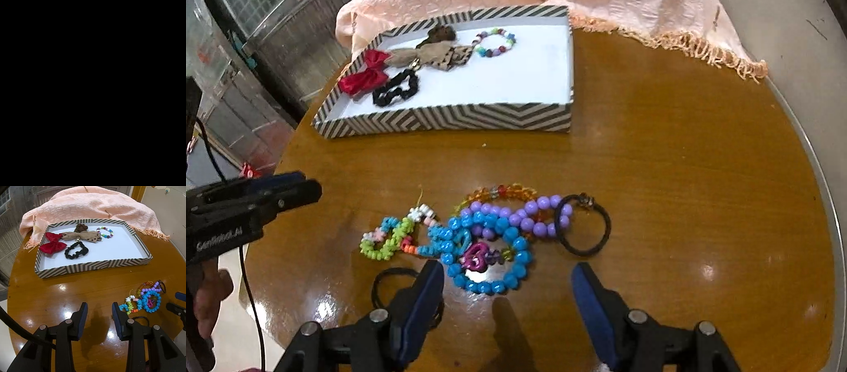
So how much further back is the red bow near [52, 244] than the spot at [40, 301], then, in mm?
Approximately 49 mm.
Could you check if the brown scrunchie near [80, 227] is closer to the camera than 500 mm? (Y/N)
Y
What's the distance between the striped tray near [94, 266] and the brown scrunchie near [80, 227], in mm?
My estimate is 182 mm.
